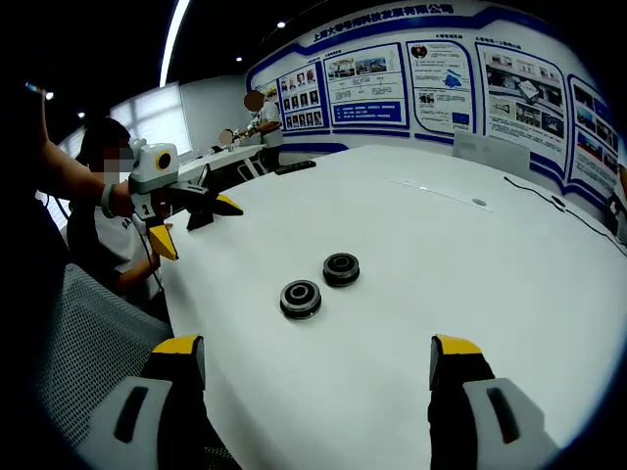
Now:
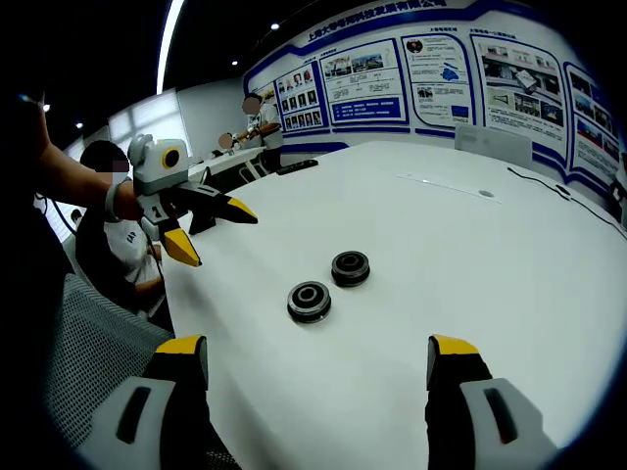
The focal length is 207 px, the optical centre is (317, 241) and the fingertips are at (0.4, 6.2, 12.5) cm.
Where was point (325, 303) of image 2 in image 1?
[315, 301]
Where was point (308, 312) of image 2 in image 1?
[299, 309]
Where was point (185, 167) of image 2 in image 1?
[176, 169]
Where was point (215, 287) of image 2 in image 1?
[208, 282]
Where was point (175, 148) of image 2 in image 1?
[168, 151]
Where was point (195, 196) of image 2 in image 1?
[185, 194]
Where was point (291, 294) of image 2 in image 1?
[284, 291]
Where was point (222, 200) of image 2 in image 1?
[211, 198]
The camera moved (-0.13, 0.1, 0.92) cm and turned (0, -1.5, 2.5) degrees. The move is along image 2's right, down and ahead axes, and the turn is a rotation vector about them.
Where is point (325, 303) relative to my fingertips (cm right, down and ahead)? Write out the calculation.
Match in image 1: (315, 301)
Lens distortion: small
Corrected for the turn = (315, 301) rotated by (0, 1.5, -2.5) degrees = (323, 301)
Shift in x = 323 - 325 = -2 px, too small to triangulate
Estimated depth ≈ 18.6 cm
Right of the camera ≈ 0.7 cm
Down from the camera ≈ 5.8 cm
From the fingertips = (right, down, depth) - fingertips = (0.7, 5.8, 18.6) - (0.4, 6.2, 12.5) = (0.3, -0.4, 6.1) cm
Between the fingers? no
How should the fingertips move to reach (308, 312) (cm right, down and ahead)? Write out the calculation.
Match in image 1: (299, 309)
Lens distortion: small
Corrected for the turn = (299, 309) rotated by (0, 1.5, -2.5) degrees = (307, 309)
Shift in y = 309 - 312 = -3 px, too small to triangulate
Estimated depth ≈ 18.0 cm
Right of the camera ≈ -0.8 cm
Down from the camera ≈ 6.4 cm
From the fingertips = (right, down, depth) - fingertips = (-0.8, 6.4, 18.0) - (0.4, 6.2, 12.5) = (-1.2, 0.2, 5.5) cm
Between the fingers? no
